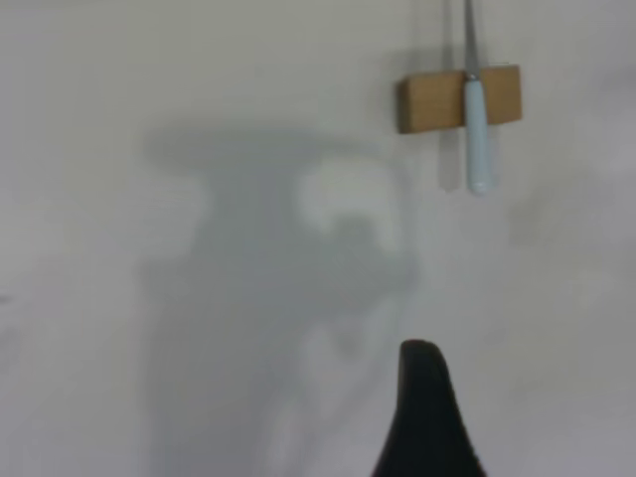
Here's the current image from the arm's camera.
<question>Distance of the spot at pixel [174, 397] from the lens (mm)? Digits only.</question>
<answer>366</answer>
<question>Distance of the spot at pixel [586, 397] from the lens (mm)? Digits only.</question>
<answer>388</answer>
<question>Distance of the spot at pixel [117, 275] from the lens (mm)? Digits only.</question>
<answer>359</answer>
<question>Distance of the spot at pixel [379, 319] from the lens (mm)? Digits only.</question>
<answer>374</answer>
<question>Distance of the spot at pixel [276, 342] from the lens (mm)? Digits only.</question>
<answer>369</answer>
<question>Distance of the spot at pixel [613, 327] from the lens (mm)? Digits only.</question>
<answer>385</answer>
